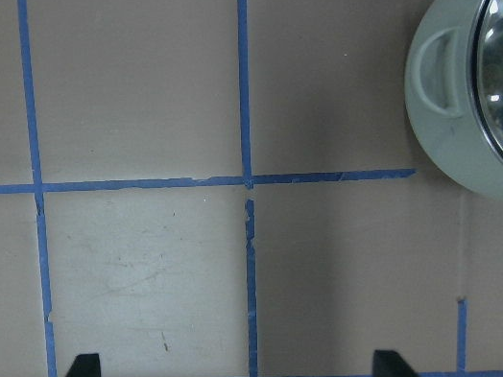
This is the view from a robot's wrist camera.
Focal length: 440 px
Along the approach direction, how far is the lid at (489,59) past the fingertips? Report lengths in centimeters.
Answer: About 22.4 cm.
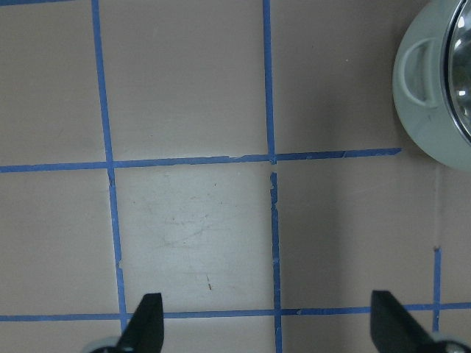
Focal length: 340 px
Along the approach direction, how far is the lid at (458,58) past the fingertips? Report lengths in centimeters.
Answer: About 21.2 cm.
